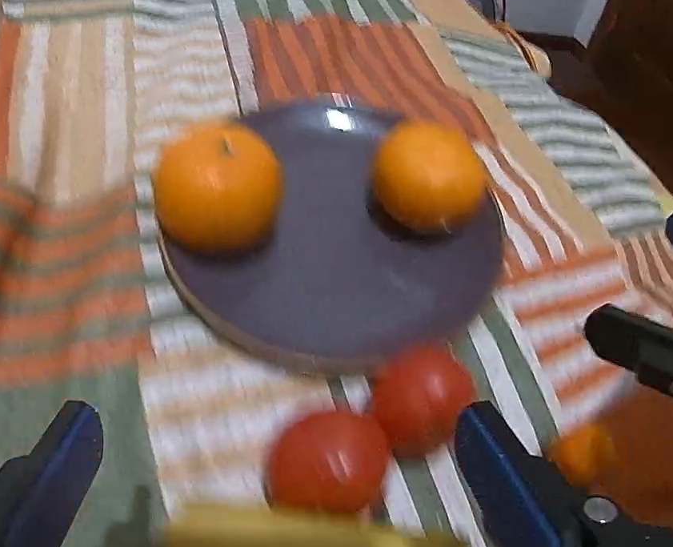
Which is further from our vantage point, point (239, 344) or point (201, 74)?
point (201, 74)

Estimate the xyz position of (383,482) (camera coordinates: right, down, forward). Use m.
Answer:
(0.019, 0.077, 0.169)

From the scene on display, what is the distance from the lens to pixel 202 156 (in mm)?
222

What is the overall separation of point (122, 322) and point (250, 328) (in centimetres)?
6.4

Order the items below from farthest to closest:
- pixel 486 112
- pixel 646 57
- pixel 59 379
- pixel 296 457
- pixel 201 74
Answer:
1. pixel 646 57
2. pixel 486 112
3. pixel 201 74
4. pixel 59 379
5. pixel 296 457

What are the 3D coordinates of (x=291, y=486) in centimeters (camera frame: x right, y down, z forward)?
(-1.4, 7.5, 16.1)

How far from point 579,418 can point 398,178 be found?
15.7 centimetres

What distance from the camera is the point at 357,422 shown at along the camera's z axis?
0.172m

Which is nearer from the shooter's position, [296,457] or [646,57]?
[296,457]

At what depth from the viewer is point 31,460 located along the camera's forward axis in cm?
7.6

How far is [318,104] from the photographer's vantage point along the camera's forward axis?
1.040ft

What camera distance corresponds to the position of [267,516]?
153 mm

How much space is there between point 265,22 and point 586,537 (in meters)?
0.424

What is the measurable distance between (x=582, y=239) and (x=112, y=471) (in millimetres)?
304

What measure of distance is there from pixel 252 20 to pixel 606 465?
41.3 cm

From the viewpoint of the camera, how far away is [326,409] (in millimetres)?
177

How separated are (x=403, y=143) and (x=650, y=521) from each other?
23.8 centimetres

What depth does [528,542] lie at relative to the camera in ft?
0.242

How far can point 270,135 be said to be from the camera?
0.301 metres

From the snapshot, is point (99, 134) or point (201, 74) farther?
point (201, 74)

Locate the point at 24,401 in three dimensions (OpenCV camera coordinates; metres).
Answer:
(-0.143, 0.060, 0.189)

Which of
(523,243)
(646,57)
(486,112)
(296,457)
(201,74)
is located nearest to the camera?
(296,457)

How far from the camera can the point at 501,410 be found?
22.3 cm
